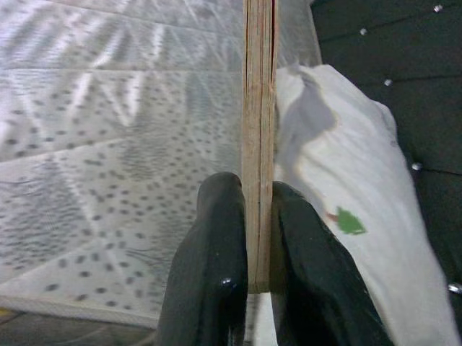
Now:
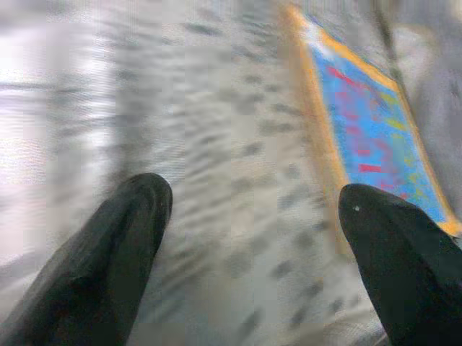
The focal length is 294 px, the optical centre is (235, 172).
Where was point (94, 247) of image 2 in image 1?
on the gripper
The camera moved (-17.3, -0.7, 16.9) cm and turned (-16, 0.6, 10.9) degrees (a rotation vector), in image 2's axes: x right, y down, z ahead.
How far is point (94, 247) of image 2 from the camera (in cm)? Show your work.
In image 1: it moves with the camera, so can't triangulate
Depth by eye ≈ 6.1 cm
